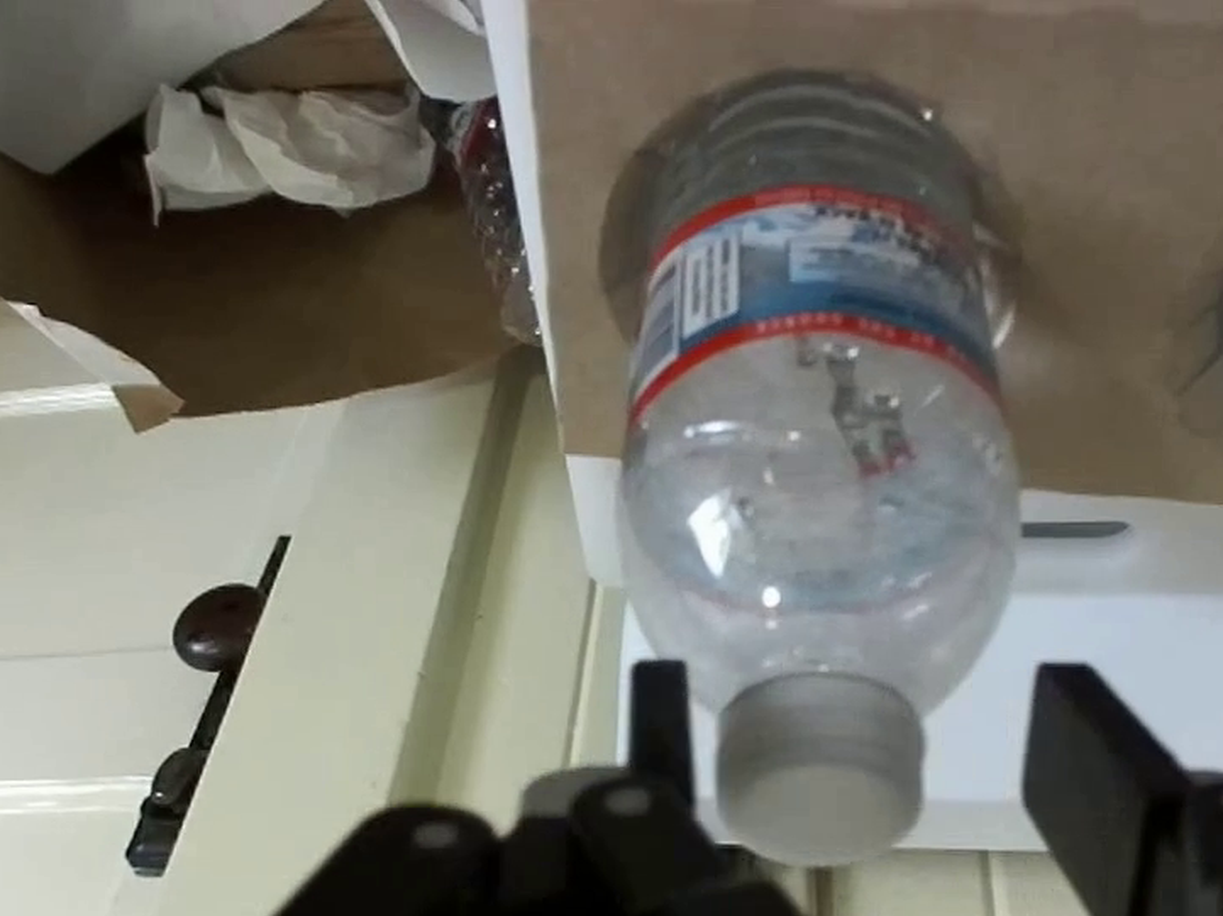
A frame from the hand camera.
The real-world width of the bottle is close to 6 cm.
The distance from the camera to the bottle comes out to 17 cm.
